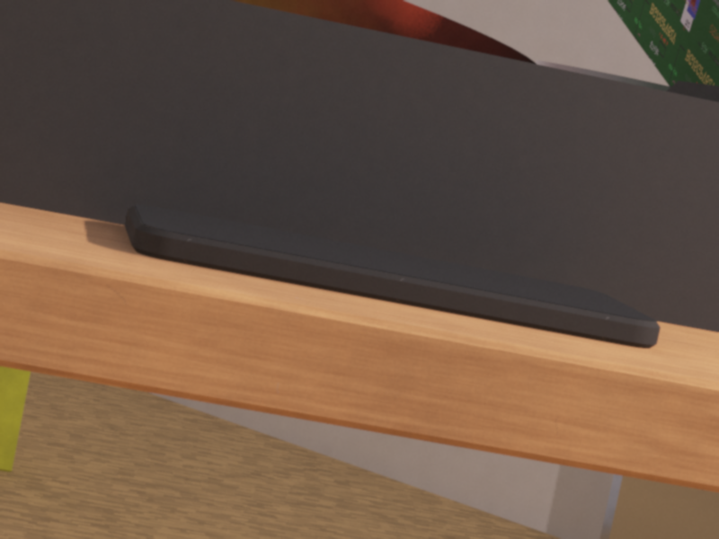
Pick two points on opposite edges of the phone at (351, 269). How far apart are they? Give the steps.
Real size ≈ 15.7 cm
Opposite edges: (125, 226), (660, 328)
Size in the image = sqrt((660 - 125)^2 + (328 - 226)^2) = 545 px
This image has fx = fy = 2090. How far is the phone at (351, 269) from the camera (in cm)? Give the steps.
Distance = focal length * real size / size in the image = 2090 * 15.7 / 545 = 60.2 cm
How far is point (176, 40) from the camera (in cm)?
64.7
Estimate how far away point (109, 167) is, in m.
0.648
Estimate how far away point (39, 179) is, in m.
0.644
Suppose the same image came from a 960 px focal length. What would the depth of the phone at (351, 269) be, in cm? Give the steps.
Distance = focal length * real size / size in the image = 960 * 15.7 / 545 = 27.7 cm
